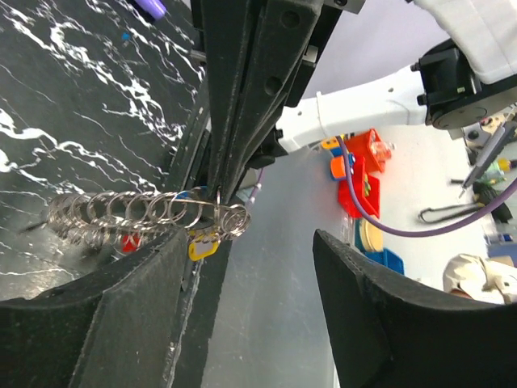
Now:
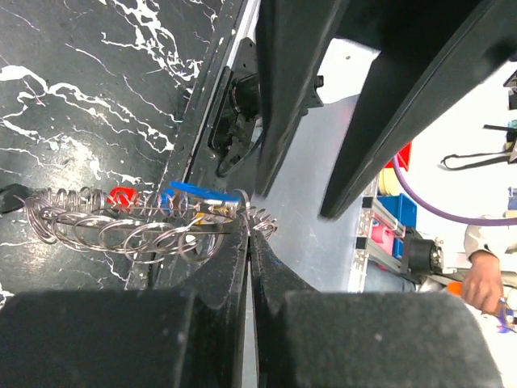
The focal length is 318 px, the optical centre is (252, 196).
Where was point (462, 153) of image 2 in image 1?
[436, 207]
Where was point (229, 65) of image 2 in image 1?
[208, 129]
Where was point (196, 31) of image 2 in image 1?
[180, 103]
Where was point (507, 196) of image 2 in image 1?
[485, 244]
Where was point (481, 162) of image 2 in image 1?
[455, 214]
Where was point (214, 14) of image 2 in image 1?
[194, 90]
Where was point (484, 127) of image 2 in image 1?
[451, 182]
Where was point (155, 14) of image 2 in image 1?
[146, 90]
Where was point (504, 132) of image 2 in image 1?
[470, 186]
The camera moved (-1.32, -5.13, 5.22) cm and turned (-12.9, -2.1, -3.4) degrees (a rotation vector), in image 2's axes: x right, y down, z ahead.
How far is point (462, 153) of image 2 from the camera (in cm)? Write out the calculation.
Match in image 1: (436, 207)
Lens distortion: small
Without the rotation = (436, 207) rotated by (12.9, 2.1, 3.4) degrees = (456, 146)
Shift in y = 146 − 153 = -7 px, too small to triangulate
Depth by eye ≈ 219.2 cm
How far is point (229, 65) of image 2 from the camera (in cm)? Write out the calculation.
Match in image 1: (208, 129)
Lens distortion: small
Without the rotation = (208, 129) rotated by (12.9, 2.1, 3.4) degrees = (223, 47)
Shift in y = 47 − 65 = -18 px
Pixels from centre = 47 − 196 = -149 px
Depth = (focal length × move down − pixels from centre × move ahead) / shift = (318 × (-5.13) − (-149) × 5.22) / (-18) = (-1631.34 − (-777.78)) / (-18) = -853.56 / (-18) = 47.4 cm
